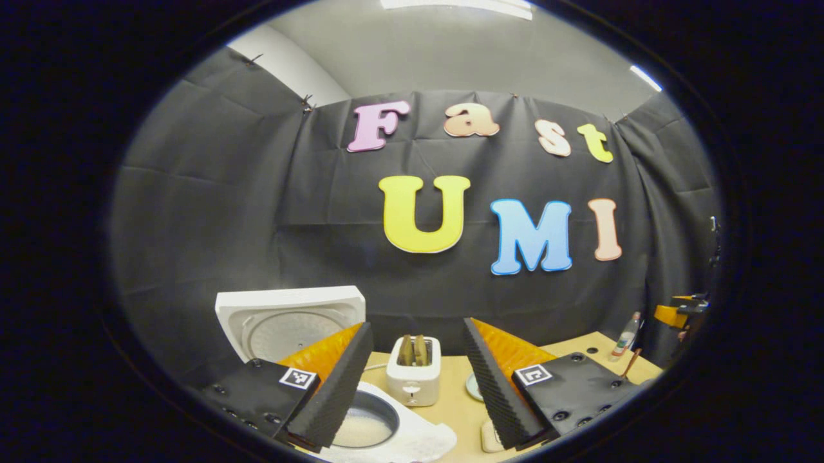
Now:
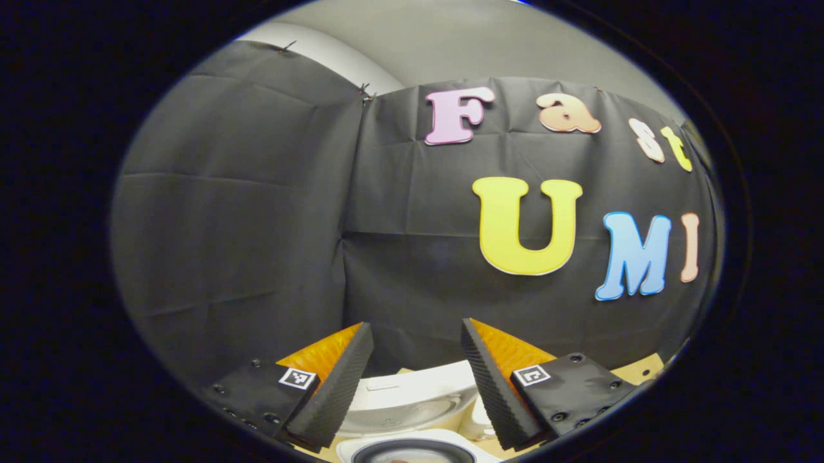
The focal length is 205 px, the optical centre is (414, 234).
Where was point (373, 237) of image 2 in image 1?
[302, 228]
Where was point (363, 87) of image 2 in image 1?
[306, 99]
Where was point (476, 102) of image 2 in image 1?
[393, 115]
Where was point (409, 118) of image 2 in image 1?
[338, 129]
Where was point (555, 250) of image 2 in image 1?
[446, 232]
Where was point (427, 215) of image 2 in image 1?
[343, 208]
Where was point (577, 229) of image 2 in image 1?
[466, 215]
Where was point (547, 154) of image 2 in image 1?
[444, 156]
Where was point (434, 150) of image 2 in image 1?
[354, 155]
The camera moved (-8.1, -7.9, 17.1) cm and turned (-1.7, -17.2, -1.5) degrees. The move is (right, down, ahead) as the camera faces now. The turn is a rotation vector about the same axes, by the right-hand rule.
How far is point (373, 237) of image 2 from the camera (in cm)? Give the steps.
Match in image 1: (302, 228)
Lens distortion: too large to triangulate
Depth ~ 74.0 cm
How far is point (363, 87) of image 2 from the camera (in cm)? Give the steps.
Match in image 1: (306, 99)
Lens distortion: too large to triangulate
Depth ~ 84.1 cm
